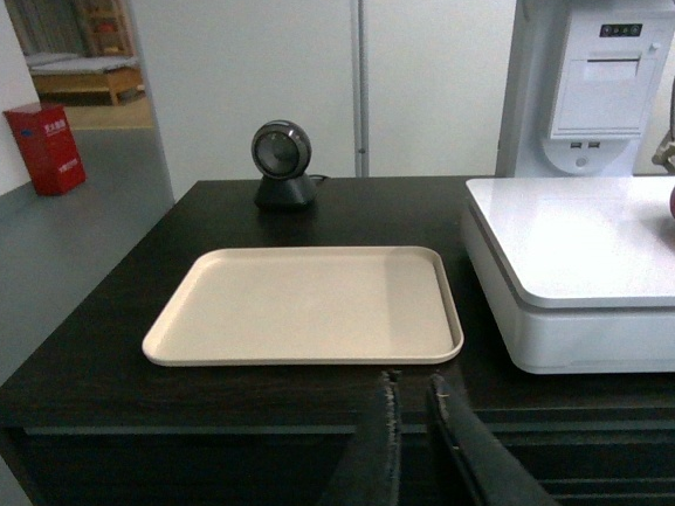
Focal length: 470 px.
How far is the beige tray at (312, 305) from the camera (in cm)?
49.3
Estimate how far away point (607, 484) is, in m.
0.411
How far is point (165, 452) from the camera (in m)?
0.406
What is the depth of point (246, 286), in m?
0.549
